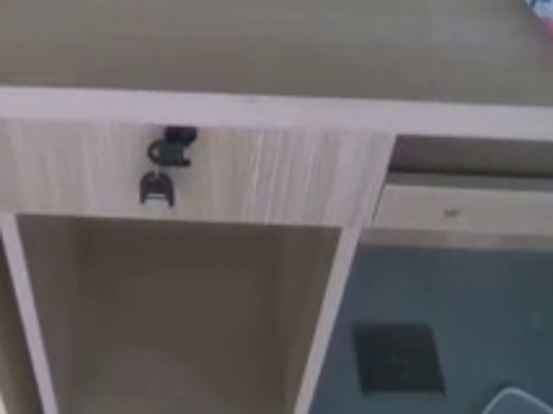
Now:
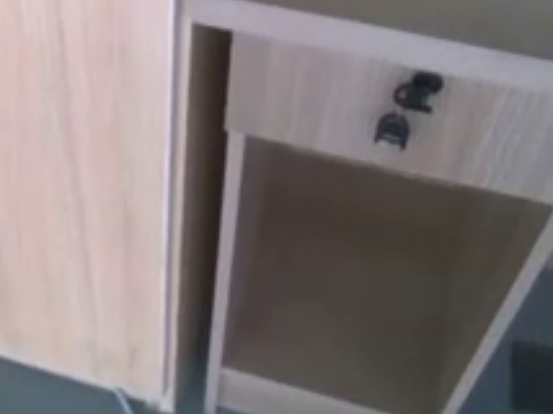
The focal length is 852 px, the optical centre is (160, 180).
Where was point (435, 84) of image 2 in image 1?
[188, 136]
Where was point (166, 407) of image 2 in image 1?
out of view
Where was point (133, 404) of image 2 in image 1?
out of view
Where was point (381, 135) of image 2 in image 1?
[146, 194]
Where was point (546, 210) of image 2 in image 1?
[335, 232]
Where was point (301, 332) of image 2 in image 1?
[139, 371]
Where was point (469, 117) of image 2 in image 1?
[231, 163]
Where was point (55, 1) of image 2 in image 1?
out of view
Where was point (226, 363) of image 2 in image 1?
out of view
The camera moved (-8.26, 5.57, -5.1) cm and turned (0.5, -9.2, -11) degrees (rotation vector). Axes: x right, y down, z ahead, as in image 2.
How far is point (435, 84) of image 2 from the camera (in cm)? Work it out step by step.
Same point in image 1: (188, 136)
Lens distortion: small
With the camera's turn undone = (188, 136) rotated by (-0.5, 9.2, 11) degrees = (333, 162)
Shift in x = 333 - 435 = -102 px
Pixels from centre = 333 - 160 = 173 px
Depth = (focal length * move right - pixels from centre * move ahead) / shift = (852 * (-8.26) - 173 * (-5.1)) / (-102) = (-7037.52 - (-882.3)) / (-102) = -6155.22 / (-102) = 60.3 cm
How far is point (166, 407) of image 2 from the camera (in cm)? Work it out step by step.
Same point in image 1: out of view, so can't triangulate
Estimated depth: about 110.3 cm
